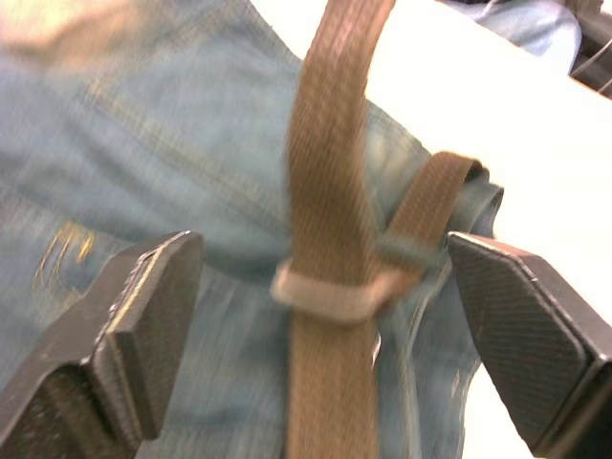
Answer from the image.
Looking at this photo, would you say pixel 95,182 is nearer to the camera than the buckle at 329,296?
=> no
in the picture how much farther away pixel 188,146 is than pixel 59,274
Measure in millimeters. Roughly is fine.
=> 46
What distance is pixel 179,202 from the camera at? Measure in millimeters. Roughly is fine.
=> 195
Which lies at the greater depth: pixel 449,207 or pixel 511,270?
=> pixel 449,207
